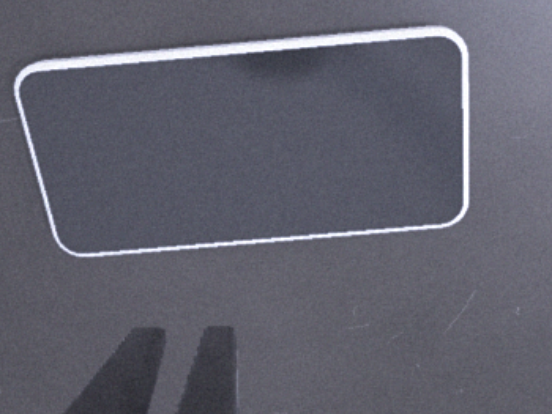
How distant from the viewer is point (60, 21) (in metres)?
0.203

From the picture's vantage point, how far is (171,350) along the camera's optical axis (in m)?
0.260

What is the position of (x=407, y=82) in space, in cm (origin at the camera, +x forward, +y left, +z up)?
(19.6, -4.3, 4.1)

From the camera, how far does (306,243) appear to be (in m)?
0.234

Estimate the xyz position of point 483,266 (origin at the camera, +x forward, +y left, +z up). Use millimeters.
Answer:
(234, -79, -23)

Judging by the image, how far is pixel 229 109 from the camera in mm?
204

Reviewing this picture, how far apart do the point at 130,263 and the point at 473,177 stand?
13.2cm

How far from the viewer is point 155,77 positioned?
20.1 centimetres

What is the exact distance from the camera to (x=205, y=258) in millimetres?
240

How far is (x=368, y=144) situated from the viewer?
8.14 inches

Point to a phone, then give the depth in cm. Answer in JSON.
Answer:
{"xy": [251, 140], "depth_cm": 20.9}

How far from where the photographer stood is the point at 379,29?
0.197m
